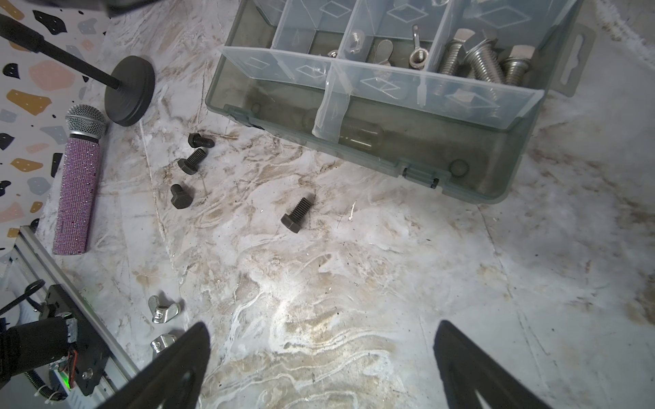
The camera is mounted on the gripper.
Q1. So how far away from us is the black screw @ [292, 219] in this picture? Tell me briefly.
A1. About 9.4 in.

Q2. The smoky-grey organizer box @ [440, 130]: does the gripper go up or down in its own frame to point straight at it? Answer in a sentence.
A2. It's up in the gripper's frame.

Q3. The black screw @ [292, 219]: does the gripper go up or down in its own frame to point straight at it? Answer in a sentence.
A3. It's down in the gripper's frame.

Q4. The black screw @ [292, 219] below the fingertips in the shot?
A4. No.

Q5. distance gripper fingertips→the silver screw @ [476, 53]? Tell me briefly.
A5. Approximately 8.3 in.

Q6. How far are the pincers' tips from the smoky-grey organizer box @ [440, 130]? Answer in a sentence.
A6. Distance is 7.6 in.

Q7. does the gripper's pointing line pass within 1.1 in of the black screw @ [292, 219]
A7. No

